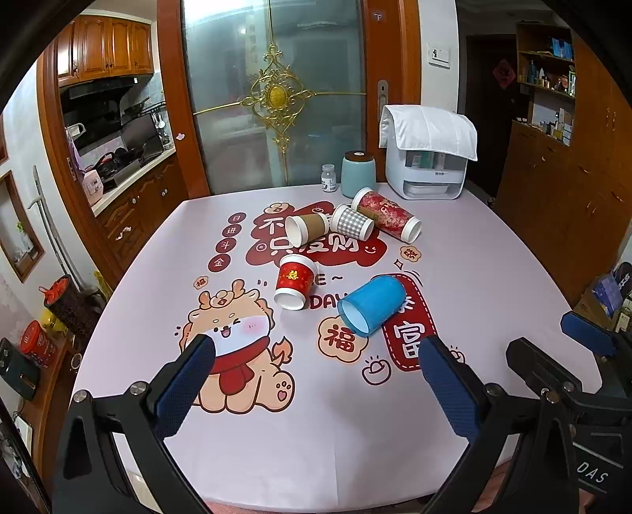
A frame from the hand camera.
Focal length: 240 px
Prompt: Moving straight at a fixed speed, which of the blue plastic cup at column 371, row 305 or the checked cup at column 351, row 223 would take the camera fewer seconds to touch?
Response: the blue plastic cup

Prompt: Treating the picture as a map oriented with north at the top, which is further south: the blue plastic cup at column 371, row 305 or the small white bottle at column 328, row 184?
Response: the blue plastic cup

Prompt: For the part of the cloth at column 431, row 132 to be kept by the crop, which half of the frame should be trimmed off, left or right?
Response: left

